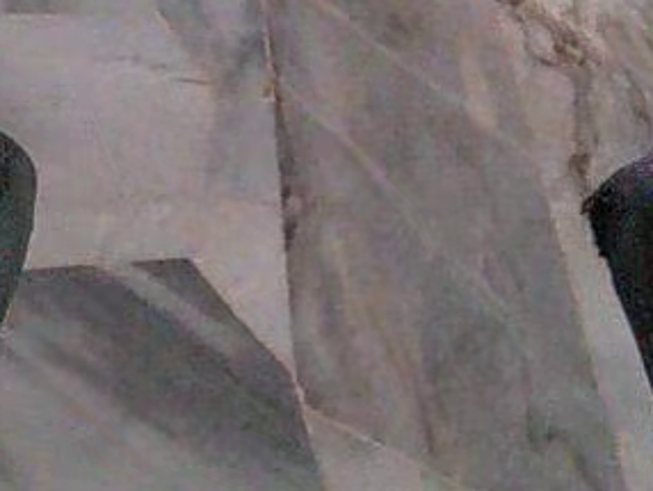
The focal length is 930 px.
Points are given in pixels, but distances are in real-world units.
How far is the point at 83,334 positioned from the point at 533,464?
16.81 inches

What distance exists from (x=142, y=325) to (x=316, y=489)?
210 millimetres

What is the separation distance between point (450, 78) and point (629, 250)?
1.030 m

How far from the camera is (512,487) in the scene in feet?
2.896

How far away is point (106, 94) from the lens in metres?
0.961

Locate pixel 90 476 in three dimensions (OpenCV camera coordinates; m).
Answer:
(-0.197, 0.191, 0.783)

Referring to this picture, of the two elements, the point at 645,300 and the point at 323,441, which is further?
the point at 323,441

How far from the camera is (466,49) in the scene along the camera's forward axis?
1.139 meters

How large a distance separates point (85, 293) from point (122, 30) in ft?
1.068

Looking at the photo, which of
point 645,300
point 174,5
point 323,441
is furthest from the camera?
point 174,5

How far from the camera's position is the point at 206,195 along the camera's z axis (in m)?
0.936

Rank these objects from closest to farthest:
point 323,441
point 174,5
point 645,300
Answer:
point 645,300 < point 323,441 < point 174,5

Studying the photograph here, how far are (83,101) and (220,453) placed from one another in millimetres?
388

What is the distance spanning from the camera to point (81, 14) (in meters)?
1.006

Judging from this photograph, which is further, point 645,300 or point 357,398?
point 357,398

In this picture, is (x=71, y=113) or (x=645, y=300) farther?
(x=71, y=113)

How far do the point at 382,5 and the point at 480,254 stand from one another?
35.1 centimetres

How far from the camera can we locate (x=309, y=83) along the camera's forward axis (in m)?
1.044

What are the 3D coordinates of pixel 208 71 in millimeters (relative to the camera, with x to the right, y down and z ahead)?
(-131, -193, 1013)

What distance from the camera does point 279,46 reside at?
106.1cm

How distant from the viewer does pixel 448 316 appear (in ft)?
3.104

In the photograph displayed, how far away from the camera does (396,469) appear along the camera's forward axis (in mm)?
861

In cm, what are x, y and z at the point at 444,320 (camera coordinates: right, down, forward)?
(11.4, 7.2, 94.2)
